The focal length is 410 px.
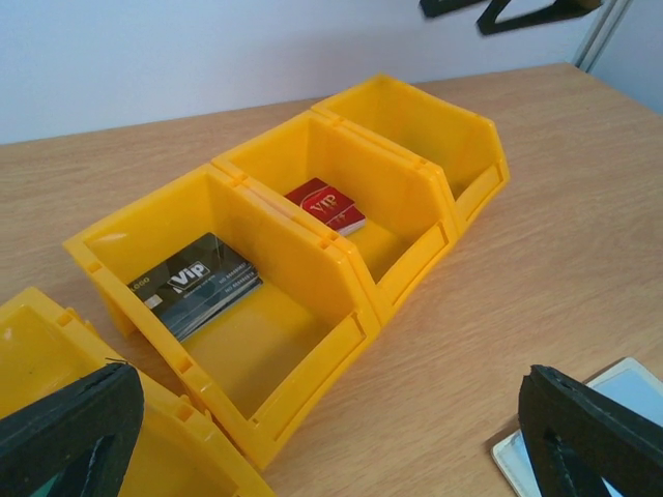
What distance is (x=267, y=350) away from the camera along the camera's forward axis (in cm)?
29.9

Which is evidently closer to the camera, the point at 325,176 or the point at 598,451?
the point at 598,451

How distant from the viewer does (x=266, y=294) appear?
332 millimetres

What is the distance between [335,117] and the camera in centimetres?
37.8

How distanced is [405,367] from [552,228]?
0.24 meters

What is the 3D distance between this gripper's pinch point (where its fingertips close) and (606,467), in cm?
5.4

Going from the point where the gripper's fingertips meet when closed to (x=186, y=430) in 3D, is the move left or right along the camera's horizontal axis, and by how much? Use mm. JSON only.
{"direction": "left", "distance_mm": 67}

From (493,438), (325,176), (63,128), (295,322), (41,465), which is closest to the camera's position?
(41,465)

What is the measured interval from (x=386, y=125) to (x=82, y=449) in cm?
45.2

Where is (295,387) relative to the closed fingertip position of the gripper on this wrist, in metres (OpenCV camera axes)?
(-0.020, 0.051, 0.147)

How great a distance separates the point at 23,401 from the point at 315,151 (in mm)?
298

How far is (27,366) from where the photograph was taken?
240mm

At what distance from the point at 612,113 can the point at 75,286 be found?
2.410ft

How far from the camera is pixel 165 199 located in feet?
0.95

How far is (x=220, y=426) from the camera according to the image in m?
0.21

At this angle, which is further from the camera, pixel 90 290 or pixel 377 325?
pixel 90 290

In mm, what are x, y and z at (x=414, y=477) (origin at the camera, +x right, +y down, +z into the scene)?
(54, 146, 252)

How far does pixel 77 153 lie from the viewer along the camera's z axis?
43.1 cm

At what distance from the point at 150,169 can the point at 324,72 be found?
264 millimetres

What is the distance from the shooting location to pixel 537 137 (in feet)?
1.78

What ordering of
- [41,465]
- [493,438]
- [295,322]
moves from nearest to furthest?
[41,465] < [493,438] < [295,322]

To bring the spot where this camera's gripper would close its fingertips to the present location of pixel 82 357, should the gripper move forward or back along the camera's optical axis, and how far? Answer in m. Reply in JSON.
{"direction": "forward", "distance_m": 0.117}

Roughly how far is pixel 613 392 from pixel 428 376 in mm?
141

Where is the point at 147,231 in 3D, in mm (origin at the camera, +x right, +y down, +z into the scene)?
(-131, -10, 292)

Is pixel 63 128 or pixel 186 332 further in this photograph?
pixel 63 128

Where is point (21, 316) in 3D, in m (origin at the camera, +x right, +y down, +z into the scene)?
(-0.169, 0.039, 0.220)

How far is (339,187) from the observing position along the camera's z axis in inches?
16.03
